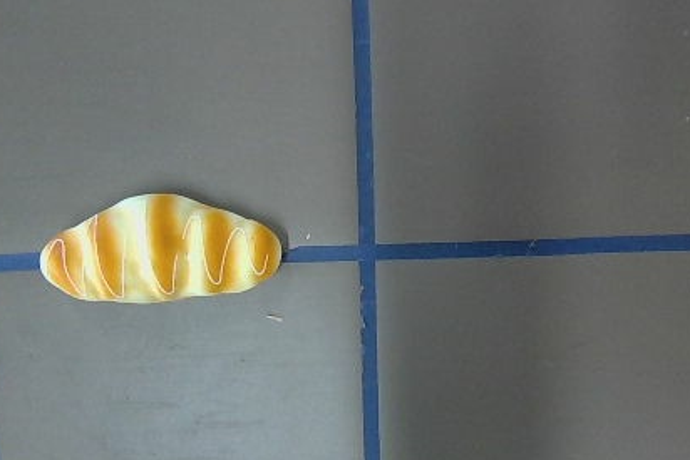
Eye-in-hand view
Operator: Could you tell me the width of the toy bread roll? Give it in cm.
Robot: roughly 6.0 centimeters
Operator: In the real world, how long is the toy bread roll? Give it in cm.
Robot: roughly 13.6 centimeters
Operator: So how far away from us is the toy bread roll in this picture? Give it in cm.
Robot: roughly 44.3 centimeters
